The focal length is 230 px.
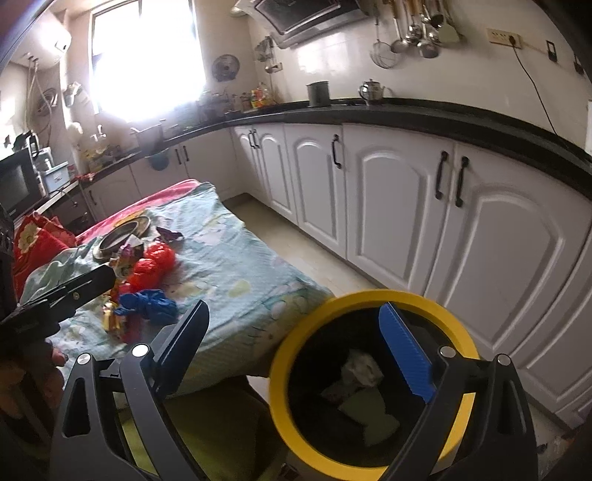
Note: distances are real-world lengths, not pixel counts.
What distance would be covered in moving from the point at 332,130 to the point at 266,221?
0.962m

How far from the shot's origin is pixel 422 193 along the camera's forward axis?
0.539 m

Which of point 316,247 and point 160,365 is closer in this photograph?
point 160,365

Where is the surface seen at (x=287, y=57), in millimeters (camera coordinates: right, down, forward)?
(-56, -1543, 1426)

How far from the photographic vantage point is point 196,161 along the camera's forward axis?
61.39 inches

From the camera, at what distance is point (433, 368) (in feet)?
0.198

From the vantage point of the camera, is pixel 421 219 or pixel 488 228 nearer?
pixel 488 228

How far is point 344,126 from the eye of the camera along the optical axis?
0.674m

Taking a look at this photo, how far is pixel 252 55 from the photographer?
1.742 metres

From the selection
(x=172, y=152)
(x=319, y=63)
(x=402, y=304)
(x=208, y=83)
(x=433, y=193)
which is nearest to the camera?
(x=402, y=304)

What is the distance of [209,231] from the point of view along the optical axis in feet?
1.472

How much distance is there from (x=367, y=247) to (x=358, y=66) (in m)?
1.072

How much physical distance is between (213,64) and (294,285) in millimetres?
2383

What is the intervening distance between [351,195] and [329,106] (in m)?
0.701

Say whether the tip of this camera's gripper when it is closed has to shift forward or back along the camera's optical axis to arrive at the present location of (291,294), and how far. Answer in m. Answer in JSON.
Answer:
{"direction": "forward", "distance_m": 0.165}

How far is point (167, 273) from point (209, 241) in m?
0.106

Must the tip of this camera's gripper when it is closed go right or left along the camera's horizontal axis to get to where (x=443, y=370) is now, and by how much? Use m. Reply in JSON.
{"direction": "right", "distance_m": 0.051}

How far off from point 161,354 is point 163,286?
12.33 inches

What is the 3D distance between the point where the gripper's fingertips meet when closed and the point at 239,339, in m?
0.153

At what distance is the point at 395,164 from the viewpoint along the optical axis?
22.76 inches

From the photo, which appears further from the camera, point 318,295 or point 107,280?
point 318,295

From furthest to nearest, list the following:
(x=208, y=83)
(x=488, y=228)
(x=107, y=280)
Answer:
(x=208, y=83) > (x=488, y=228) > (x=107, y=280)

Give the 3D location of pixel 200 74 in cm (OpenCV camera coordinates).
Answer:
(-91.8, -164.9, 163.0)

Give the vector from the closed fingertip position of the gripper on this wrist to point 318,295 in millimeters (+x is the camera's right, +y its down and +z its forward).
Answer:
(34, 40, 192)

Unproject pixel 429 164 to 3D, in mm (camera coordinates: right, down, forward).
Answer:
(344, -199, 481)

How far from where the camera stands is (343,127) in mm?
680

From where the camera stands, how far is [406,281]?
2.391 feet
